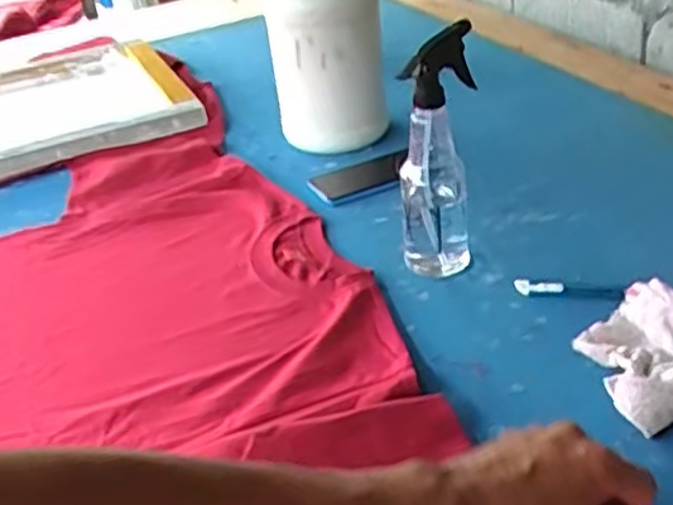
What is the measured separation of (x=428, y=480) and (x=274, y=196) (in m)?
0.645

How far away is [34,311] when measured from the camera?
33.54 inches

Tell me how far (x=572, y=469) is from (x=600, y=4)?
4.467 ft

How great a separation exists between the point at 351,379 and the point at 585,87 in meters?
0.660

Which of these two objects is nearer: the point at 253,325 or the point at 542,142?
the point at 253,325

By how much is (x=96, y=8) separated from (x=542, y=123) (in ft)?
4.509

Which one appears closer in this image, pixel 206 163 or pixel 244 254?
pixel 244 254

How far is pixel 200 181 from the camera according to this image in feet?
3.531

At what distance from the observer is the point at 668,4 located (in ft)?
4.559

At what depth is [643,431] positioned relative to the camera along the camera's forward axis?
2.013 ft

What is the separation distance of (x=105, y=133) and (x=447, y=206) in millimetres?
583

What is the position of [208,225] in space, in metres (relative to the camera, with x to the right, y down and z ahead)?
(-0.157, -0.034, 0.990)

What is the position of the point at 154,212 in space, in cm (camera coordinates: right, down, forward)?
(-22.9, -5.0, 101.1)

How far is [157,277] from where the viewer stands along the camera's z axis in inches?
34.56

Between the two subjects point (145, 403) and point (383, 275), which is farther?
point (383, 275)

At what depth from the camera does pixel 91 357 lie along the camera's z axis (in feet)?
2.566

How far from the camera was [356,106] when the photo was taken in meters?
1.071

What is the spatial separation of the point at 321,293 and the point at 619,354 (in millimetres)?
304

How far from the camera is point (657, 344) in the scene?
27.20 inches

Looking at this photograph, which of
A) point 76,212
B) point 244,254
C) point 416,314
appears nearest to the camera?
point 416,314

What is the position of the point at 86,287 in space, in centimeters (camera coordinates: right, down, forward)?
(-27.2, 3.8, 87.6)

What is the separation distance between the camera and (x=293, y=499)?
14.99 inches

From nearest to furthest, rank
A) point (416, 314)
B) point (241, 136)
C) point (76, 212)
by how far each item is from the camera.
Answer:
point (416, 314)
point (76, 212)
point (241, 136)
